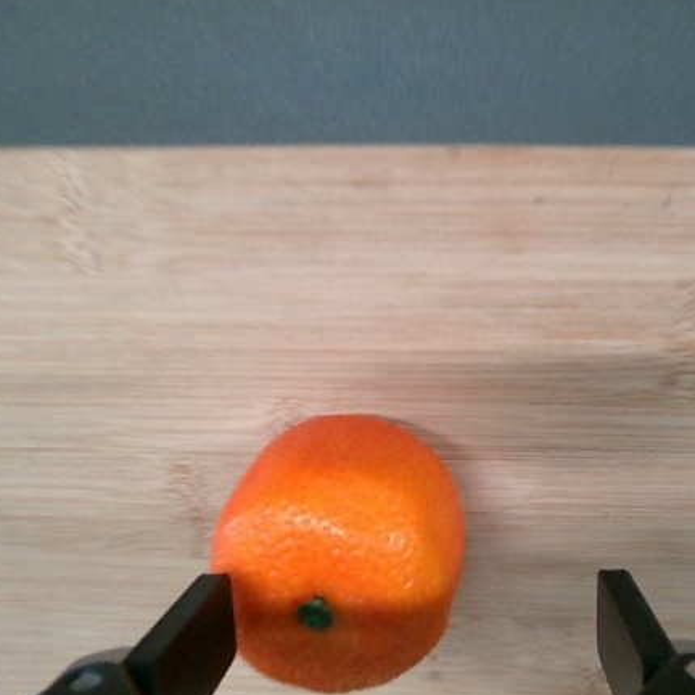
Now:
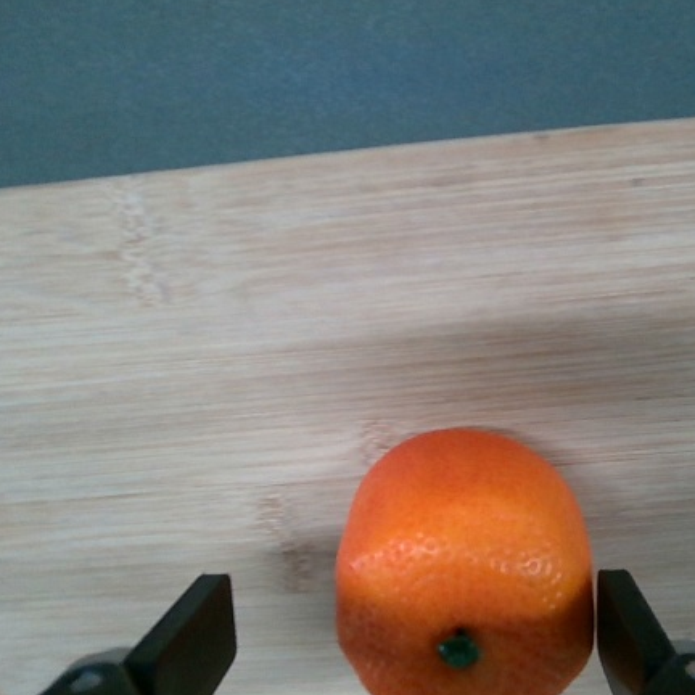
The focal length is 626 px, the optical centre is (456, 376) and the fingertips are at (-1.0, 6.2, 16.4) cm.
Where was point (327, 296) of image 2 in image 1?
[247, 279]
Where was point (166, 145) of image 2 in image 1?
[113, 123]
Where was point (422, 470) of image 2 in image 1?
[301, 446]
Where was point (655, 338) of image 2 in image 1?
[549, 348]
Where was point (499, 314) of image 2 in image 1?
[405, 311]
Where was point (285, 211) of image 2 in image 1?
[214, 196]
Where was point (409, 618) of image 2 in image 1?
[270, 579]
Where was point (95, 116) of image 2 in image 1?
[50, 90]
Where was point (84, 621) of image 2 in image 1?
out of view
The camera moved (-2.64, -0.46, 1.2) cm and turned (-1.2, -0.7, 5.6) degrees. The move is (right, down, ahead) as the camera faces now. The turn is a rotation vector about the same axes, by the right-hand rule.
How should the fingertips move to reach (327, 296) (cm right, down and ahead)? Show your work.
In image 1: (247, 279)
Lens distortion: small
Corrected for the turn = (247, 279) rotated by (1.2, 0.7, -5.6) degrees = (246, 286)
Shift in x = 246 - 327 = -81 px
Pixels from centre = 246 - 456 = -210 px
Depth = (focal length * move right - pixels from centre * move ahead) / shift = (626 * (-2.64) - (-210) * 1.2) / (-81) = (-1652.64 - (-252)) / (-81) = -1400.64 / (-81) = 17.3 cm
Right of the camera = (x - centre x) * depth / focal length = (327 - 456) * 17.3 / 626 = -3.6 cm
Down from the camera = (y - centre y) * depth / focal length = (296 - 376) * 17.3 / 626 = -2.2 cm
Offset = (right, down, depth) - fingertips = (-3.6, -2.2, 17.3) - (-1.0, 6.2, 16.4) = (-2.6, -8.4, 0.9) cm
Would closing now pinch that exact spot? no
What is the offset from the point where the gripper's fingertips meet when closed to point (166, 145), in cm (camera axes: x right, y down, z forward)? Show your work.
In image 1: (113, 123)
Lens distortion: small
Corrected for the turn = (113, 123) rotated by (1.2, 0.7, -5.6) degrees = (96, 144)
Shift in x = 96 - 166 = -70 px
Pixels from centre = 96 - 456 = -360 px
Depth = (focal length * move right - pixels from centre * move ahead) / shift = (626 * (-2.64) - (-360) * 1.2) / (-70) = (-1652.64 - (-432)) / (-70) = -1220.64 / (-70) = 17.4 cm
Right of the camera ≈ -8.2 cm
Down from the camera ≈ -6.5 cm
Offset = (right, down, depth) - fingertips = (-8.2, -6.5, 17.4) - (-1.0, 6.2, 16.4) = (-7.2, -12.7, 1.0) cm
Would closing now pinch that exact spot? no
